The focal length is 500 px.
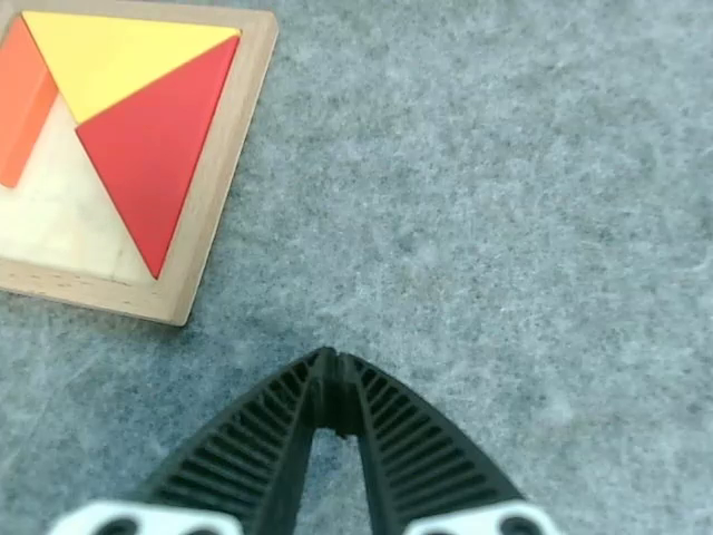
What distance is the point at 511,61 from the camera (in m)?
0.18

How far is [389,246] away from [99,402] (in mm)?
104

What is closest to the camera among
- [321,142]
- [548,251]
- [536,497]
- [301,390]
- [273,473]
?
[273,473]

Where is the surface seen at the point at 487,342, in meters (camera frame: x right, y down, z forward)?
(0.036, 0.022, 0.151)

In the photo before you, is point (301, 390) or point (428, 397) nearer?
point (301, 390)

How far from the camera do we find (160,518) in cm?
7.2

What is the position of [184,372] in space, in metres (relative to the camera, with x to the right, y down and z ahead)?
(-0.058, 0.033, 0.159)

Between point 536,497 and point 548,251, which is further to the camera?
point 548,251

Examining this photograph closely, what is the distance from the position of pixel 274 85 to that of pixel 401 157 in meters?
0.06

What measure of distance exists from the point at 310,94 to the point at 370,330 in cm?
9.2

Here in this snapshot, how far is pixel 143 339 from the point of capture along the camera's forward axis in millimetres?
164

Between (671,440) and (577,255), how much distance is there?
0.06 meters

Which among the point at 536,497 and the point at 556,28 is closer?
the point at 536,497

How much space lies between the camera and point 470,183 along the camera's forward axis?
0.17 meters

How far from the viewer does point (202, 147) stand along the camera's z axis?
0.17 m

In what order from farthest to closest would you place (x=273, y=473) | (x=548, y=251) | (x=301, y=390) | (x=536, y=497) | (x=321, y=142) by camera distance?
1. (x=321, y=142)
2. (x=548, y=251)
3. (x=536, y=497)
4. (x=301, y=390)
5. (x=273, y=473)

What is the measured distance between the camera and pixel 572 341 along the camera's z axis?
0.15 metres

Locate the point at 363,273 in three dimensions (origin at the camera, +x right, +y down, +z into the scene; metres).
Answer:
(-0.002, 0.002, 0.162)

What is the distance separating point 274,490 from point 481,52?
16.3 centimetres

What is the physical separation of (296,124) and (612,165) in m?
0.11

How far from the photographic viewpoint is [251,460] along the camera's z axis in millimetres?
89

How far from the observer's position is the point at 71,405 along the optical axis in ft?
0.53

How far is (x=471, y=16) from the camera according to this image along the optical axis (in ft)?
0.62
